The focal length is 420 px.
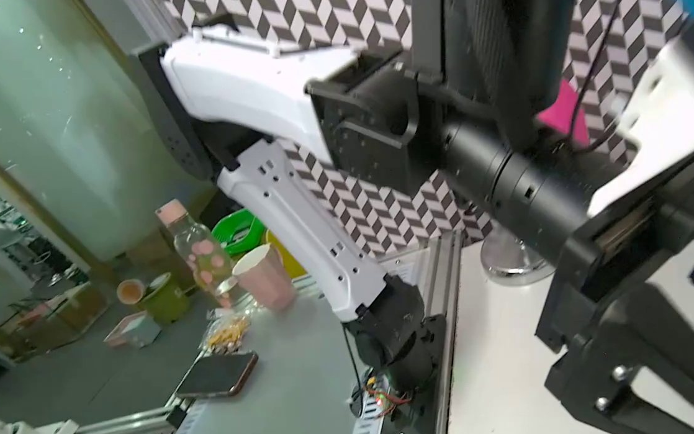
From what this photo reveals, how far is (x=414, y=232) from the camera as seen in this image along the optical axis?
2.456ft

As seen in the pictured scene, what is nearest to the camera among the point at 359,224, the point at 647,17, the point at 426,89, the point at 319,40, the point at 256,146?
the point at 426,89

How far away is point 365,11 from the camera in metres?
0.584

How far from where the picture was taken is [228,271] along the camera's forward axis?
877 millimetres

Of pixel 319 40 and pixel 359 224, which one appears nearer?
pixel 319 40

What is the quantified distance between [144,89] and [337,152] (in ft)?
0.647

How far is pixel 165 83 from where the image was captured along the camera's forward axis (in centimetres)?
35.9

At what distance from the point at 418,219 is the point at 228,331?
41.9 cm

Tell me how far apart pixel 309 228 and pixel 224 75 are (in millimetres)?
159

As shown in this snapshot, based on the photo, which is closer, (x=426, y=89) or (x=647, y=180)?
(x=647, y=180)

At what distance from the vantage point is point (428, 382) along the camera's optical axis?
0.485 meters

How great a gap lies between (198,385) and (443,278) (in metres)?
0.456

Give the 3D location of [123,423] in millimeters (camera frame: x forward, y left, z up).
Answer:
(798, 391, -346)

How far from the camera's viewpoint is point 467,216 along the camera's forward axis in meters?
0.701

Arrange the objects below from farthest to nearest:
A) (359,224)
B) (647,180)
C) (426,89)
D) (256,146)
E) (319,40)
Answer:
1. (359,224)
2. (319,40)
3. (256,146)
4. (426,89)
5. (647,180)

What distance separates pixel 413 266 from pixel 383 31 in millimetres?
347

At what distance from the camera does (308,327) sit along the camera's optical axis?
0.732 metres

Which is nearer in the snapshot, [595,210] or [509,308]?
[595,210]

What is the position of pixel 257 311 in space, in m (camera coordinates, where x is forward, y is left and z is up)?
(0.867, 0.171, -0.180)

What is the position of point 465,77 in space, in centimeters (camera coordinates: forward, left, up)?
(18.4, -5.5, 5.8)

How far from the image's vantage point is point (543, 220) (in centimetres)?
17.4

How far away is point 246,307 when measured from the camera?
2.875 feet

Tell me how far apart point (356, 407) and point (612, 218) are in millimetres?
461
